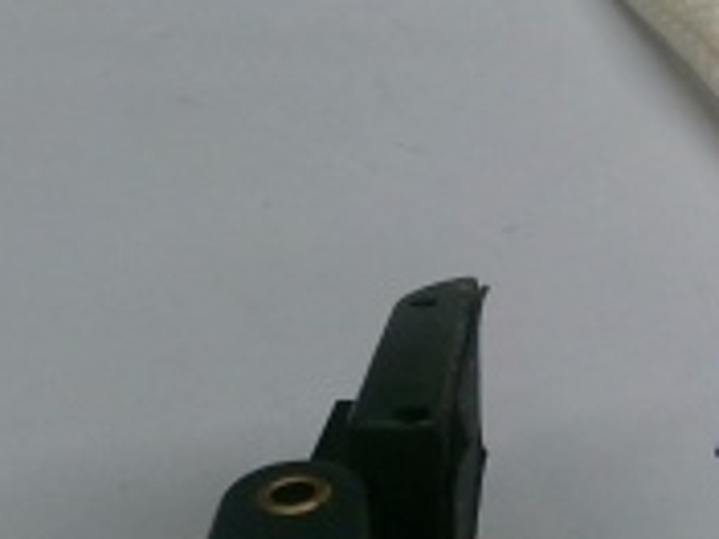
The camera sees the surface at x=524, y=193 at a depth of 7.9in.
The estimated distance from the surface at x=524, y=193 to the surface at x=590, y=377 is 2.0in.
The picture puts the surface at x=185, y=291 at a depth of 7.0in.
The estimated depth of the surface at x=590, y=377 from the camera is 6.6in.
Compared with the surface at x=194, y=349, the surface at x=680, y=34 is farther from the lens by 2.5in.
